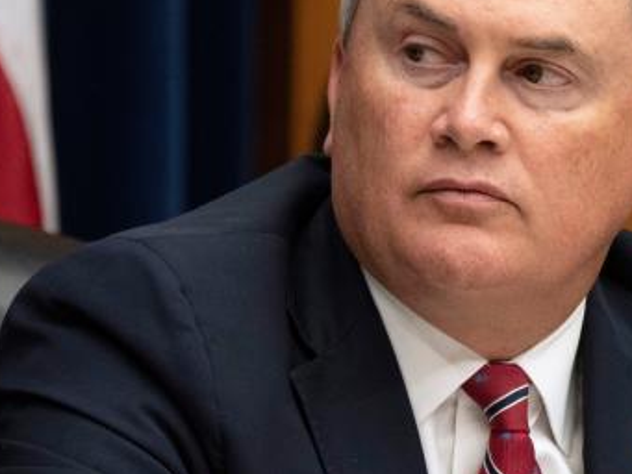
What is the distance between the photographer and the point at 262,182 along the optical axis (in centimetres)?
545

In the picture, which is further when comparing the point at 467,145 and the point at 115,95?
the point at 115,95

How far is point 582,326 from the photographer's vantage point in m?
5.44

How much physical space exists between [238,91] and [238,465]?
12.4 ft

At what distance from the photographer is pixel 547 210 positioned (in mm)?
5028

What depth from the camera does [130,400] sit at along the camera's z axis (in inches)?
186

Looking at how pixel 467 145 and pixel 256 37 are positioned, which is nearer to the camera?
pixel 467 145

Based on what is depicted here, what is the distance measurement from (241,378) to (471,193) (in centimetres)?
31

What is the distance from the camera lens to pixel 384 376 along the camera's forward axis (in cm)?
507

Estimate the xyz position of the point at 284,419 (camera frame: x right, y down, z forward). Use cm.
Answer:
(-3, 18, 488)

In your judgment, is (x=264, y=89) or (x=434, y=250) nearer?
(x=434, y=250)

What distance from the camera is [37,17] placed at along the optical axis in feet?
24.5

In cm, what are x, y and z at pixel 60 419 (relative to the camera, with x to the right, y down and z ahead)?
(-25, 18, 470)

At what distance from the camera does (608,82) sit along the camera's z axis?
516 centimetres

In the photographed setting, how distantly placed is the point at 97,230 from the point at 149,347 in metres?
3.50

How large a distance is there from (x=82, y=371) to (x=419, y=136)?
1.45 feet

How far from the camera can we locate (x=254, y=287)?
16.5 ft

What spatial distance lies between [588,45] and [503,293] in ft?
0.90

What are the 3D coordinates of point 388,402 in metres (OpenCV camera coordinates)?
(0.07, 0.17, 5.02)

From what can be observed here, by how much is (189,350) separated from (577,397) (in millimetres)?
710

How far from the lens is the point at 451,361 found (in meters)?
5.20
